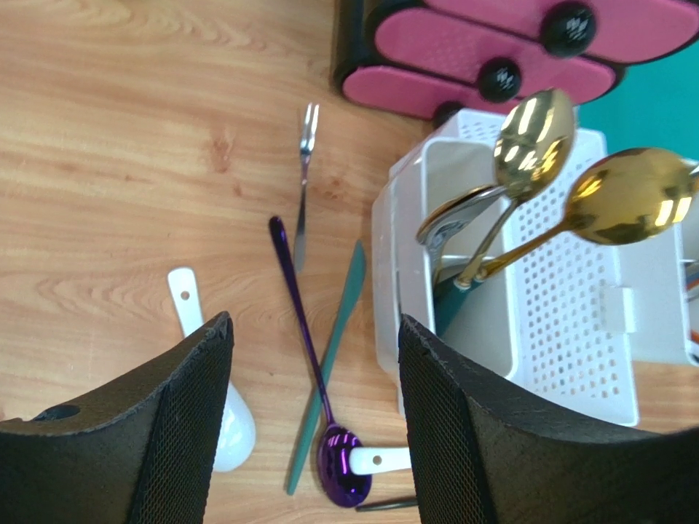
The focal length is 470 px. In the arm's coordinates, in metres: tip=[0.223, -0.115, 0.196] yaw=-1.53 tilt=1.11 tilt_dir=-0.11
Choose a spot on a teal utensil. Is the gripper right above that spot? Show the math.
Teal utensil: pixel (357, 266)
Going straight down, the gripper lands at: (233, 347)
Error right in the image: about 0.093 m
Error up in the image: about 0.064 m
Image right, in the arm's axes = (cos(yaw), sin(yaw)) = (cos(-1.53), sin(-1.53)) = (0.041, -0.999)
Image up, in the arm's axes = (-sin(yaw), cos(yaw)) = (0.999, 0.041)
Move = error right * image right + error up * image up = 0.093 * (0.041, -0.999) + 0.064 * (0.999, 0.041) = (0.068, -0.090) m
Goal = tip + move = (0.223, -0.115) + (0.068, -0.090) = (0.291, -0.205) m
Length of the move = sqrt(0.068^2 + (-0.090)^2) = 0.113 m
Lined up (within 0.02 m)? 0.113 >= 0.02, so no
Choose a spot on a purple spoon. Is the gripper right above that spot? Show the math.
Purple spoon: pixel (347, 486)
Going straight down, the gripper lands at: (233, 347)
Error right in the image: about 0.082 m
Error up in the image: about -0.093 m
Image right, in the arm's axes = (cos(yaw), sin(yaw)) = (cos(-1.53), sin(-1.53)) = (0.041, -0.999)
Image up, in the arm's axes = (-sin(yaw), cos(yaw)) = (0.999, 0.041)
Move = error right * image right + error up * image up = 0.082 * (0.041, -0.999) + (-0.093) * (0.999, 0.041) = (-0.090, -0.086) m
Goal = tip + move = (0.223, -0.115) + (-0.090, -0.086) = (0.133, -0.201) m
Length of the move = sqrt((-0.090)^2 + (-0.086)^2) = 0.124 m
Lined up (within 0.02 m)? 0.124 >= 0.02, so no
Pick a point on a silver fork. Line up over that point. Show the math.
Silver fork: pixel (308, 135)
Going straight down, the gripper lands at: (233, 347)
Error right in the image: about 0.050 m
Error up in the image: about 0.165 m
Image right, in the arm's axes = (cos(yaw), sin(yaw)) = (cos(-1.53), sin(-1.53)) = (0.041, -0.999)
Image up, in the arm's axes = (-sin(yaw), cos(yaw)) = (0.999, 0.041)
Move = error right * image right + error up * image up = 0.050 * (0.041, -0.999) + 0.165 * (0.999, 0.041) = (0.167, -0.043) m
Goal = tip + move = (0.223, -0.115) + (0.167, -0.043) = (0.390, -0.158) m
Length of the move = sqrt(0.167^2 + (-0.043)^2) = 0.172 m
Lined up already (within 0.02 m)? 0.172 >= 0.02, so no
